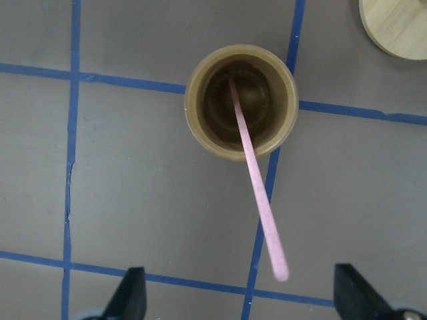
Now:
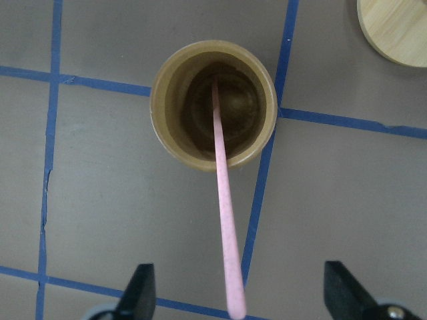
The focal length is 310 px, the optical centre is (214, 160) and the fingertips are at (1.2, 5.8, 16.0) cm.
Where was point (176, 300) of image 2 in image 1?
[193, 279]
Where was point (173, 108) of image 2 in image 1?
[199, 104]
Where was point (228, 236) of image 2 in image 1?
[266, 214]
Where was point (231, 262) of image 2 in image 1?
[272, 235]
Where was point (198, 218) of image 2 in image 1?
[214, 203]
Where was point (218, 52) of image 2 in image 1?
[244, 54]
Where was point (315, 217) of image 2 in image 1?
[322, 200]
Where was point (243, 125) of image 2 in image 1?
[257, 116]
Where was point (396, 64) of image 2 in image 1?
[395, 57]
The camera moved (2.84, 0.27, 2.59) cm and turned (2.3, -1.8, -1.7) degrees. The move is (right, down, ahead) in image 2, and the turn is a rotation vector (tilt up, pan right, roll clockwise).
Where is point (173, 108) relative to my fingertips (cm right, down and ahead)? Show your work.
Same point in image 1: (199, 104)
Lens distortion: small
With the camera's turn undone = (199, 104) rotated by (-2.3, 1.8, 1.7) degrees = (210, 117)
Shift in x = 210 − 173 = 37 px
Pixels from centre = 210 − 214 = -4 px
Depth = (focal length × move right − pixels from centre × move ahead) / shift = (310 × 2.84 − (-4) × 2.59) / 37 = (880.4 − (-10.36)) / 37 = 890.76 / 37 = 24.1 cm
Right of the camera = (x − centre x) × depth / focal length = (173 − 214) × 24.1 / 310 = -3.2 cm
Down from the camera = (y − centre y) × depth / focal length = (108 − 160) × 24.1 / 310 = -4.0 cm
From the fingertips = (right, down, depth) − fingertips = (-3.2, -4.0, 24.1) − (1.2, 5.8, 16.0) = (-4.4, -9.8, 8.1) cm
Would the fingertips close on that exact spot? no
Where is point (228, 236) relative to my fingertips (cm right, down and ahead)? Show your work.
Same point in image 1: (266, 214)
Lens distortion: small
With the camera's turn undone = (266, 214) rotated by (-2.3, 1.8, 1.7) degrees = (275, 229)
Shift in x = 275 − 228 = 47 px
Pixels from centre = 275 − 214 = 61 px
Depth = (focal length × move right − pixels from centre × move ahead) / shift = (310 × 2.84 − 61 × 2.59) / 47 = (880.4 − 157.99) / 47 = 722.41 / 47 = 15.4 cm
Right of the camera = (x − centre x) × depth / focal length = (228 − 214) × 15.4 / 310 = 0.7 cm
Down from the camera = (y − centre y) × depth / focal length = (236 − 160) × 15.4 / 310 = 3.8 cm
From the fingertips = (right, down, depth) − fingertips = (0.7, 3.8, 15.4) − (1.2, 5.8, 16.0) = (-0.5, -2.0, -0.6) cm
Would the fingertips close on that exact spot? no
